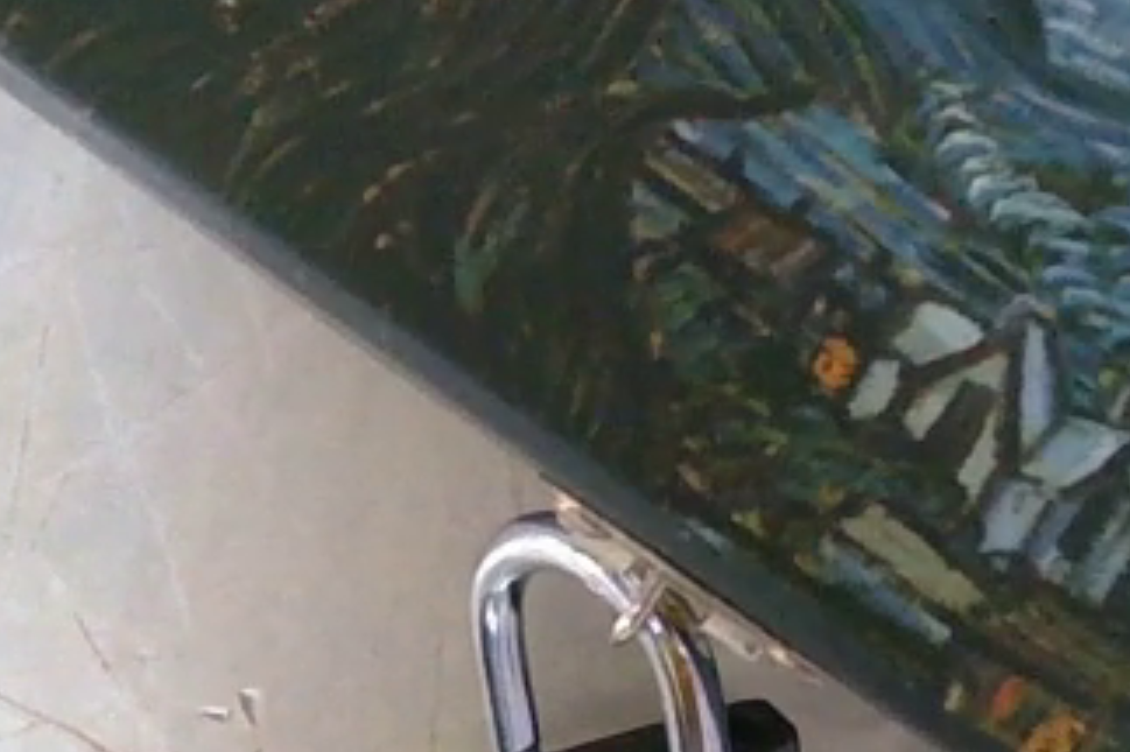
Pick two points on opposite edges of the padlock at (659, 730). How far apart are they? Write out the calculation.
Actual span ~ 2.9 cm
Opposite edges: (492, 727), (793, 733)
Span in pixels = sqrt((793 - 492)**2 + (733 - 727)**2) = 301 px
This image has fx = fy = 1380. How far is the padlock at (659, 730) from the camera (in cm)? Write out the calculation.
Distance from the camera = focal length * actual span / span in pixels = 1380 * 2.9 / 301 = 13.3 cm
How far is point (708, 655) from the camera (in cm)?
11.8
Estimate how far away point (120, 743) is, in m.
0.147
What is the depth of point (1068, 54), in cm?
7.6
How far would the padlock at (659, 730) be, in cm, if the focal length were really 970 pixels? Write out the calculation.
Distance from the camera = focal length * actual span / span in pixels = 970 * 2.9 / 301 = 9.3 cm
